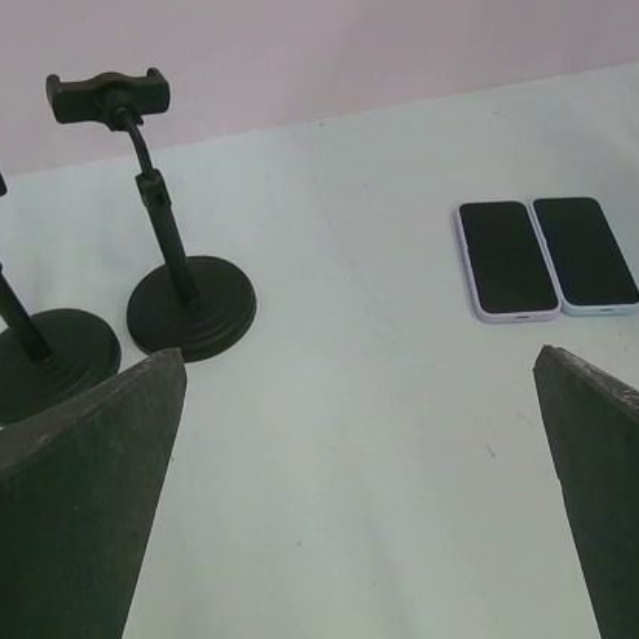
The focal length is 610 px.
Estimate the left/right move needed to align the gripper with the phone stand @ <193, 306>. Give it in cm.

My estimate is 14.7 centimetres to the left.

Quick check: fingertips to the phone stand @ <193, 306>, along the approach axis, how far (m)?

0.227 metres along the approach axis.

